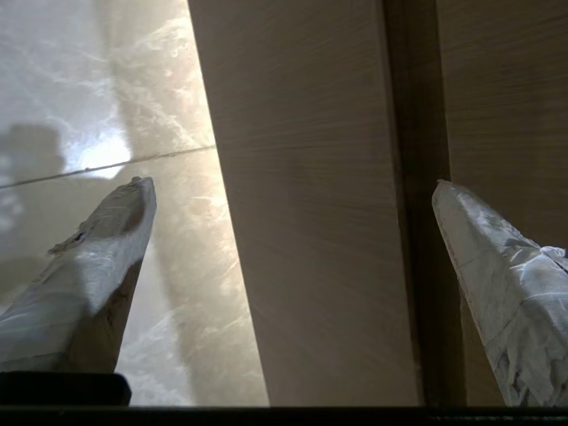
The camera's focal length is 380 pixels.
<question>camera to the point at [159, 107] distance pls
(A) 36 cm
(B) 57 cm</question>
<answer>B</answer>
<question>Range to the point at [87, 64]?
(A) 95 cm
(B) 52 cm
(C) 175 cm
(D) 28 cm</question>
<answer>B</answer>
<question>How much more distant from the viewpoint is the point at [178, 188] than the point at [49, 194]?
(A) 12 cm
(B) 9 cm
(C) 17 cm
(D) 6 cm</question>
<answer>B</answer>
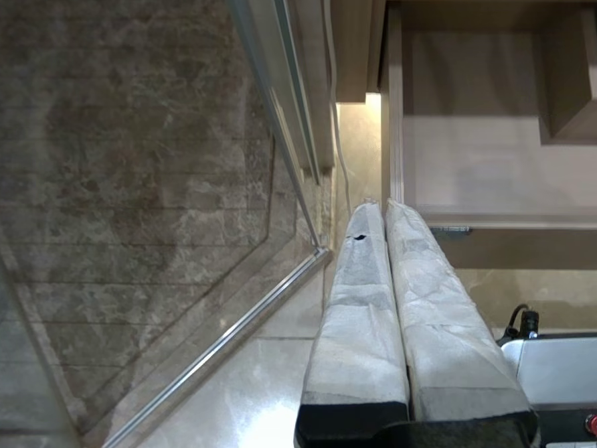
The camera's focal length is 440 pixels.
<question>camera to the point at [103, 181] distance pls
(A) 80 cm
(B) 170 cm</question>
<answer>A</answer>
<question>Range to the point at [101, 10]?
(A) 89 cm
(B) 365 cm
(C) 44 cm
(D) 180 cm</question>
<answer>A</answer>
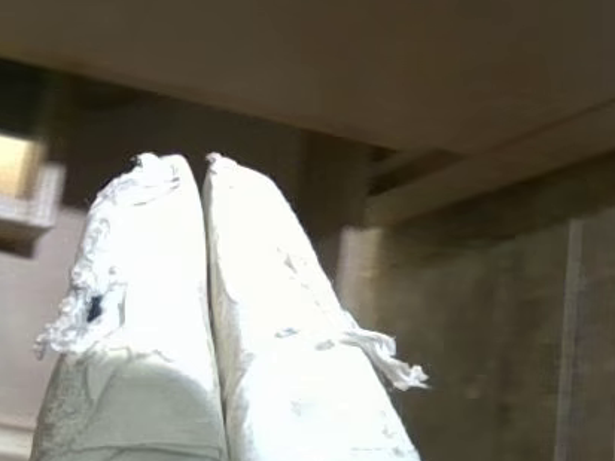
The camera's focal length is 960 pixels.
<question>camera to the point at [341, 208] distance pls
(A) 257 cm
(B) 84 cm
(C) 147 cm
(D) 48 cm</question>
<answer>B</answer>
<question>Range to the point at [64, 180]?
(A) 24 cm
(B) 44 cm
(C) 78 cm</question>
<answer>C</answer>
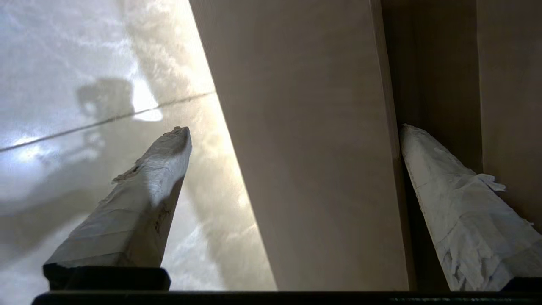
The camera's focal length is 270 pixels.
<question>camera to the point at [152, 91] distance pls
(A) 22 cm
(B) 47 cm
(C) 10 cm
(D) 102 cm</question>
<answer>B</answer>
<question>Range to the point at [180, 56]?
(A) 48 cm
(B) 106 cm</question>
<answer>A</answer>
